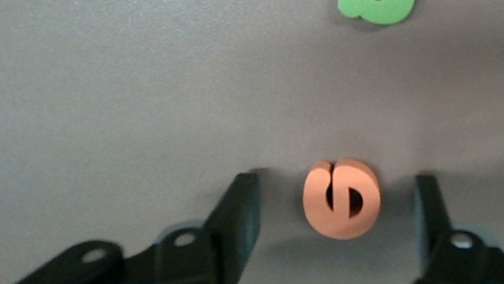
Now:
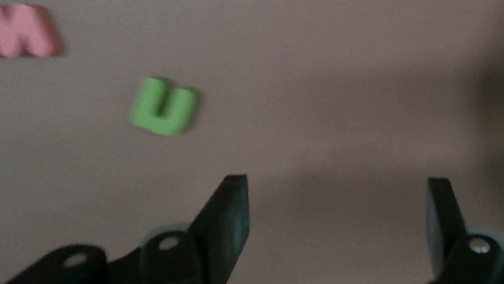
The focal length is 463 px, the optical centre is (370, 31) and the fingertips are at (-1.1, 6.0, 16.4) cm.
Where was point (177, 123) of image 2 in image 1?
[403, 3]
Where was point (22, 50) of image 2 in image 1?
out of view
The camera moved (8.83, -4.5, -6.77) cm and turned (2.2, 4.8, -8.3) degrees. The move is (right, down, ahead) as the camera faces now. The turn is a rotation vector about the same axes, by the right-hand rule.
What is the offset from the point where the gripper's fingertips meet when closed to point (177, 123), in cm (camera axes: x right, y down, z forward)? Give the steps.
Same point in image 1: (403, 3)
Lens distortion: small
Corrected for the turn = (403, 3) rotated by (-2.2, -4.8, 8.3) degrees = (367, 23)
Parallax in x = 367 − 177 = 190 px
Pixels from centre = 367 − 370 = -3 px
Depth = (focal length × move right − pixels from centre × move ahead) / parallax = (463 × 8.83 − (-3) × (-6.77)) / 190 = (4088.29 − 20.31) / 190 = 4067.98 / 190 = 21.4 cm
Right of the camera = (x − centre x) × depth / focal length = (177 − 370) × 21.4 / 463 = -8.9 cm
Down from the camera = (y − centre y) × depth / focal length = (123 − 31) × 21.4 / 463 = 4.3 cm
Offset = (right, down, depth) − fingertips = (-8.9, 4.3, 21.4) − (-1.1, 6.0, 16.4) = (-7.8, -1.7, 5.0) cm
If I closed now, would that point be between the fingertips? no
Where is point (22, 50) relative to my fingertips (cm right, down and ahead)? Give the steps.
Same point in image 1: out of view, so can't triangulate
Depth ≈ 21.0 cm
Right of the camera ≈ -16.0 cm
Down from the camera ≈ 0.9 cm
Offset = (right, down, depth) − fingertips = (-16.0, 0.9, 21.0) − (-1.1, 6.0, 16.4) = (-14.9, -5.1, 4.6) cm
If I closed now, would that point be between the fingertips? no
